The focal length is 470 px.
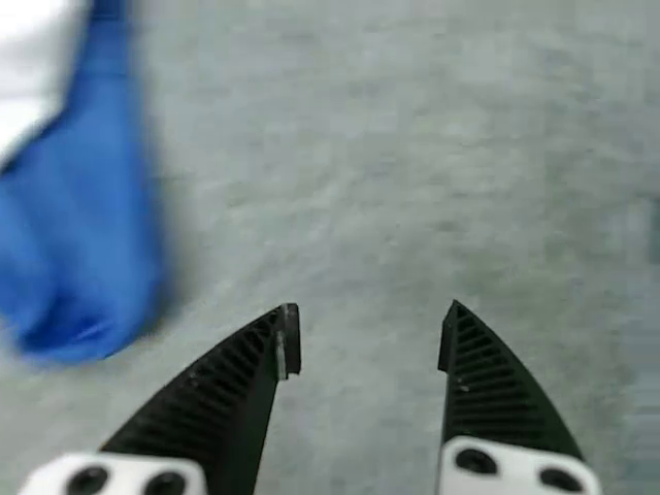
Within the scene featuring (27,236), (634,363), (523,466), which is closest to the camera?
(523,466)

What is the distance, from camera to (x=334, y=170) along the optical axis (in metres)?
0.184

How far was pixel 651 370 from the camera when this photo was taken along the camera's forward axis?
196 mm

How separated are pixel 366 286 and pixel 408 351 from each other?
3.2 cm

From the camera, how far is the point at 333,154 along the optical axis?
18.3 cm

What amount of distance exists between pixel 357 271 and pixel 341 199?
0.097ft

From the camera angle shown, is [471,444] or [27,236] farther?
[27,236]

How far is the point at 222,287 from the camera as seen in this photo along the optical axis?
0.612ft

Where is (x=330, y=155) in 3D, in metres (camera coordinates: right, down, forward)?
(0.005, -0.034, 0.183)

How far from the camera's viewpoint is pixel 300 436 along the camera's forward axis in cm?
19.3

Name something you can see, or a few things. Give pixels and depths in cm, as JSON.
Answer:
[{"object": "blue shirt", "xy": [72, 228], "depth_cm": 16.9}]

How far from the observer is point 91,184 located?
170 millimetres

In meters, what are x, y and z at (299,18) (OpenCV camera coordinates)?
(-0.007, -0.084, 0.178)

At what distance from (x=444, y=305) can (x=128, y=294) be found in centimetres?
12.1

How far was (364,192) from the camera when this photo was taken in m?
0.185

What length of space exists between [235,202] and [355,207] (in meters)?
0.047

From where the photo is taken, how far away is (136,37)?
0.577ft
